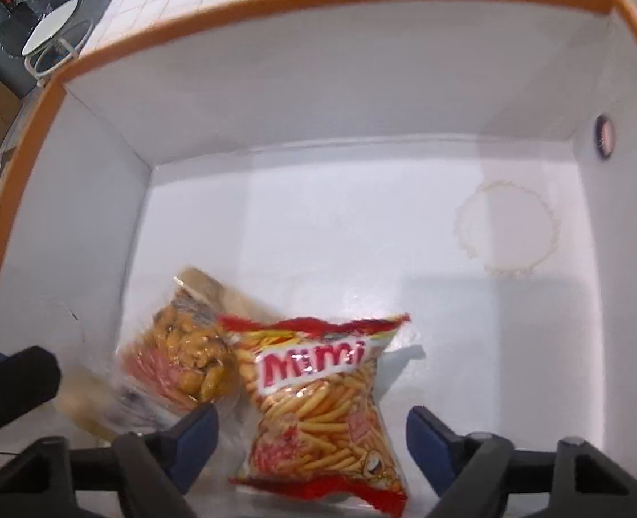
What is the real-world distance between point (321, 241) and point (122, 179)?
136mm

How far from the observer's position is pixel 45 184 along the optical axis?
0.630 ft

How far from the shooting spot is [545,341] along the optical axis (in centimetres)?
19.7

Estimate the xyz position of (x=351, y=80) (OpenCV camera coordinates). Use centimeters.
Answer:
(1.6, -8.9, 19.8)

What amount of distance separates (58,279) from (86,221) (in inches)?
1.56

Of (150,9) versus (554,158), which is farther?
(150,9)

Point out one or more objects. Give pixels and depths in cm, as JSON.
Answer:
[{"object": "red Mimi bag", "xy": [320, 402], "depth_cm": 16.8}]

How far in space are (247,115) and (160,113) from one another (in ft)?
0.169

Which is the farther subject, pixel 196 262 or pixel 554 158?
pixel 196 262

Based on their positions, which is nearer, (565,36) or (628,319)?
(565,36)

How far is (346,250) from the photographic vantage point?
0.799ft

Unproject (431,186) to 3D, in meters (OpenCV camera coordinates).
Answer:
(0.066, -0.044, 0.245)

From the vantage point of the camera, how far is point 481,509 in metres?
0.059

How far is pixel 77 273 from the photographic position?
0.216m

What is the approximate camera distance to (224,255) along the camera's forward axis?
26.2 cm

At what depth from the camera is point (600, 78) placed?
160 millimetres

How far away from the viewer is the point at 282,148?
0.257 metres

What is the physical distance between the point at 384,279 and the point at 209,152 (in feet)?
0.451
